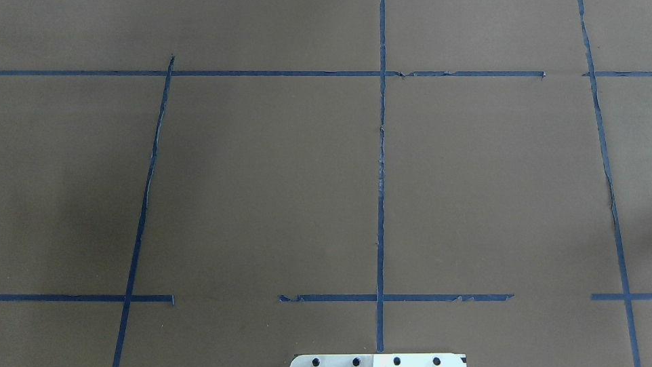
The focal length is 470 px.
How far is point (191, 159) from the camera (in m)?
0.83
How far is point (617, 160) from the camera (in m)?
0.84
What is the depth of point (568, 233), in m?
0.80
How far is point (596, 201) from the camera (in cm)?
81.6
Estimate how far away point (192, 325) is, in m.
0.74
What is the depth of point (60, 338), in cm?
73.1
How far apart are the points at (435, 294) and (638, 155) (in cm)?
44.1
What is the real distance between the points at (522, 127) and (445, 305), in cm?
34.1
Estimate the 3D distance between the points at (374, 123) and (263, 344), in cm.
40.6
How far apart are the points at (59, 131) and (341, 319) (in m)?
0.61
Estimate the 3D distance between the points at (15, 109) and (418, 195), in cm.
75.3
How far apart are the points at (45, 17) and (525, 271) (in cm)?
102.8
